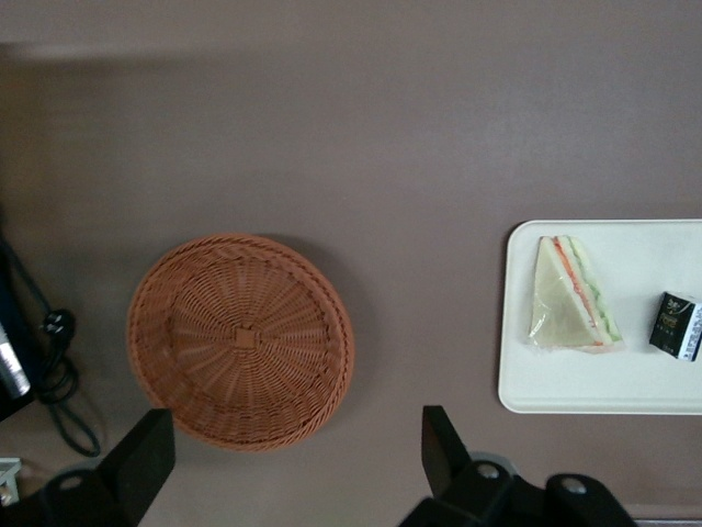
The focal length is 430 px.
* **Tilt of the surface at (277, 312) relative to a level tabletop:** 3 deg
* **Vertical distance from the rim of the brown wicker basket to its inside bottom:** 0.043m
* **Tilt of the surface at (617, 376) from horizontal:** 1 deg
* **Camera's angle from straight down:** 12 deg
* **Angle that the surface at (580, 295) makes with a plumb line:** 89 deg
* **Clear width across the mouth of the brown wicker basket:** 0.276m
